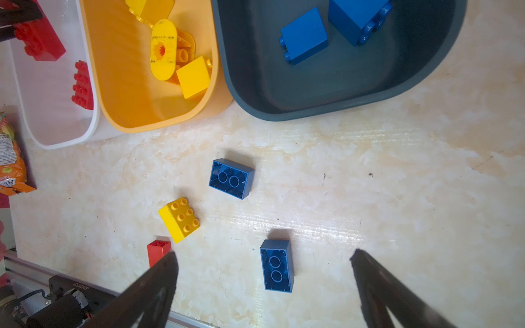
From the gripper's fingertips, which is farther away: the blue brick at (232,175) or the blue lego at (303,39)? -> blue lego
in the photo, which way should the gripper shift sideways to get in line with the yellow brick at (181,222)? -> left
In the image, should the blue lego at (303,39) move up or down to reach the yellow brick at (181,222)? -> down
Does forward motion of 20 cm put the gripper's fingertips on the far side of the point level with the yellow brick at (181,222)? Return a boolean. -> true
